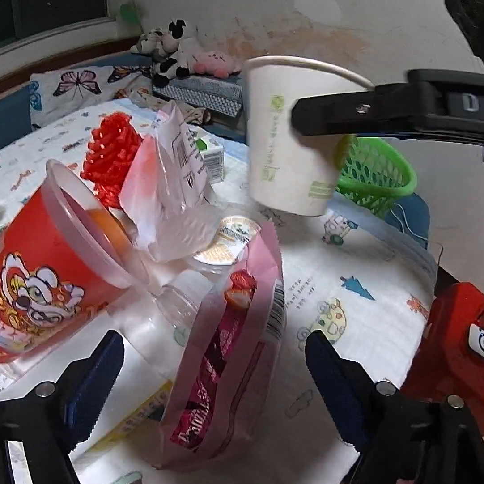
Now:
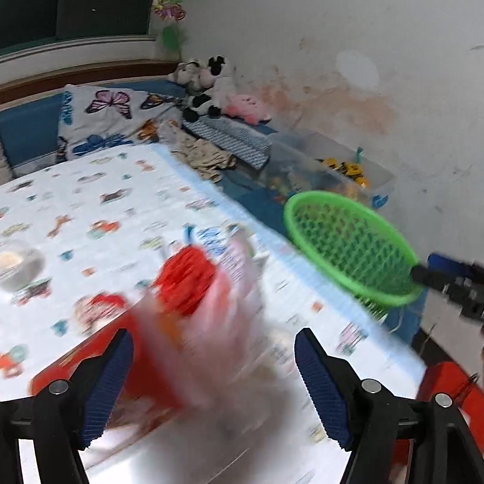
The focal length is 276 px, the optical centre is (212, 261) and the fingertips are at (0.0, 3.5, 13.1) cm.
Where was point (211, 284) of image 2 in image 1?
[137, 150]
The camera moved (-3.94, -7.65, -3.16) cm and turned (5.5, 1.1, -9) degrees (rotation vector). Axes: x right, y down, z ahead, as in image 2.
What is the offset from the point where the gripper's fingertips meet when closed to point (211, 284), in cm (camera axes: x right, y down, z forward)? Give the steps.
In image 1: (137, 150)
Lens distortion: too large to triangulate
Estimated depth ≈ 18.3 cm
Right of the camera = (x − centre x) × depth ÷ focal length = (211 − 212) × 18.3 ÷ 276 = -0.1 cm
Down from the camera = (y − centre y) × depth ÷ focal length = (284 − 261) × 18.3 ÷ 276 = 1.5 cm
Offset = (right, down, depth) − fingertips = (-0.1, 1.5, 18.3) − (0.0, 3.5, 13.1) = (-0.1, -2.0, 5.2) cm
Would the fingertips close on that exact spot? no
